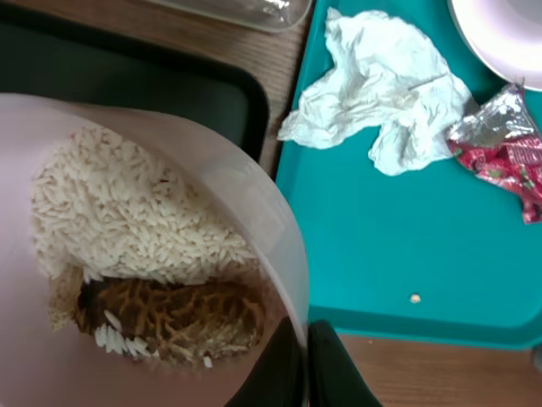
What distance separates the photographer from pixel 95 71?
0.788 feet

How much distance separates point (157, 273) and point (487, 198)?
27.4 cm

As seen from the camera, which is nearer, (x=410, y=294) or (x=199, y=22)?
(x=199, y=22)

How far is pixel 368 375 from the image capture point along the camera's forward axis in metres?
0.341

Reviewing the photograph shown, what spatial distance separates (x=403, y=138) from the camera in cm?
26.4

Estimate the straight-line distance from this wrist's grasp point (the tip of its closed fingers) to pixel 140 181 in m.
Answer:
0.068

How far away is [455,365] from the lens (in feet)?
1.144

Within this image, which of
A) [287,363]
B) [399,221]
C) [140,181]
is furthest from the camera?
[399,221]

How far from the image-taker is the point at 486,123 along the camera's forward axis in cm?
24.5

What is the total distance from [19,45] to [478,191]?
33.6 cm

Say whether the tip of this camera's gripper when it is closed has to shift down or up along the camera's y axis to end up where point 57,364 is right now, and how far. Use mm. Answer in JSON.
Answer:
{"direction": "down", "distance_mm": 23}

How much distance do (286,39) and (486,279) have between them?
0.268m

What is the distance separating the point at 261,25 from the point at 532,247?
0.297 meters

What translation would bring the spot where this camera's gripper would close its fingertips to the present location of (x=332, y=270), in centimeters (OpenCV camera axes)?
(4.2, 2.1, 20.3)

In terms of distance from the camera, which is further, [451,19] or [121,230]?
[451,19]

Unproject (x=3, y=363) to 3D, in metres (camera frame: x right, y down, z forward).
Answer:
(-0.087, 0.053, 0.128)

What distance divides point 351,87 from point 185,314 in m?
0.184

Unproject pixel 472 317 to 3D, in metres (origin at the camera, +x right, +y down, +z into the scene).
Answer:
(0.190, 0.107, 0.328)

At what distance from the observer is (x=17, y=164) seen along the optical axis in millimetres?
118

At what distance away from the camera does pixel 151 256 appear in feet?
0.412

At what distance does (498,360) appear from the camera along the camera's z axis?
0.352m

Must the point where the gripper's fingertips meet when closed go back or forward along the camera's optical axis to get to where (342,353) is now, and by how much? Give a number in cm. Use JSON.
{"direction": "back", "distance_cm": 2.3}

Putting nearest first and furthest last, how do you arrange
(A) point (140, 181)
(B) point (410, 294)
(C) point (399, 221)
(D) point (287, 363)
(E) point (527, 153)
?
1. (D) point (287, 363)
2. (A) point (140, 181)
3. (E) point (527, 153)
4. (C) point (399, 221)
5. (B) point (410, 294)

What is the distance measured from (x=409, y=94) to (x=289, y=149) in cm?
8.9

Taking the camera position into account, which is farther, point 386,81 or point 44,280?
point 386,81

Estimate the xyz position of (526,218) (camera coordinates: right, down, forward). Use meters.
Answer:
(0.223, 0.013, 0.298)

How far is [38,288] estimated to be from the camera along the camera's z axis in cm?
13.8
